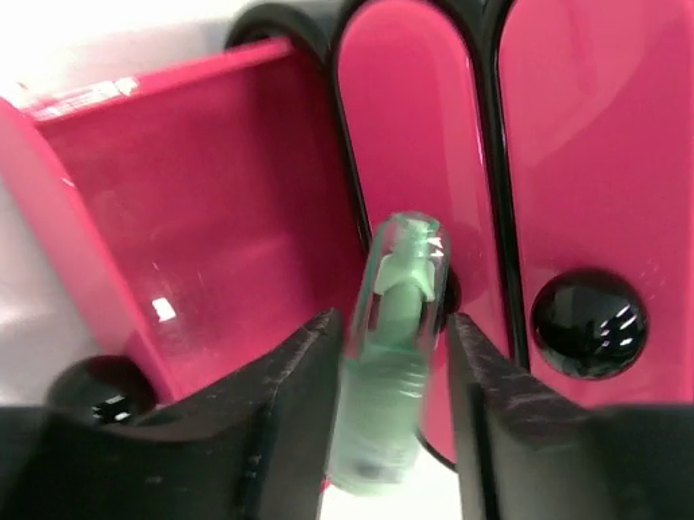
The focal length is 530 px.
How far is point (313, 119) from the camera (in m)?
0.22
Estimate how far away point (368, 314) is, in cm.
15.5
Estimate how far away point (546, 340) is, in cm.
14.2
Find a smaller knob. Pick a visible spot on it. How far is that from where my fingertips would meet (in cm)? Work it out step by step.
Where the fingertips would meet: pixel (392, 323), depth ~ 14.9 cm
Smaller knob: pixel (588, 313), depth ~ 13.4 cm
Ahead = object depth - fingertip depth = 13.4 - 14.9 = -1.5 cm
Right of the fingertips ~ 5.0 cm
Down from the fingertips ~ -0.4 cm
Total distance = sqrt(ahead**2 + right**2 + down**2) = sqrt((-1.5)**2 + 5.0**2 + (-0.4)**2) = 5.2 cm
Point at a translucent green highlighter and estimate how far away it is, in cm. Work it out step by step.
Pixel: (392, 332)
Edges: (365, 494), (411, 212)
Size in the image = sqrt((411 - 365)**2 + (494 - 212)**2) = 286 px
Real size ~ 8.8 cm
Depth = focal length * real size / size in the image = 530 * 8.8 / 286 = 16.3 cm
